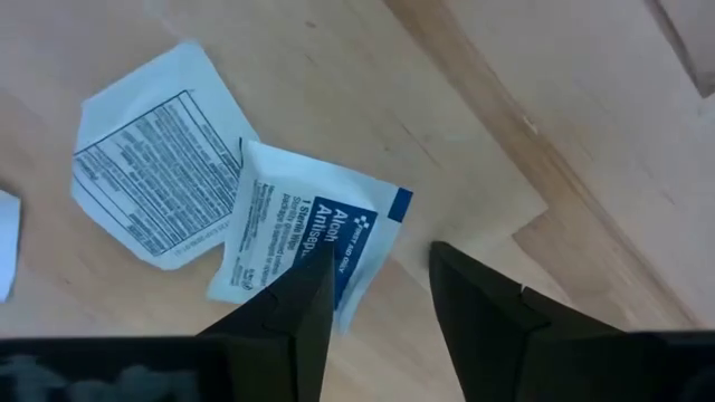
Estimate depth: the white packet at (282,199). Report lengths in inches.

3.7 inches

Identify whether the white packet at (282,199) is left or right of the gripper in the image.

left

Which way, up or down in its own camera frame, should the end effector shift to point directly at the white packet at (282,199)?

up

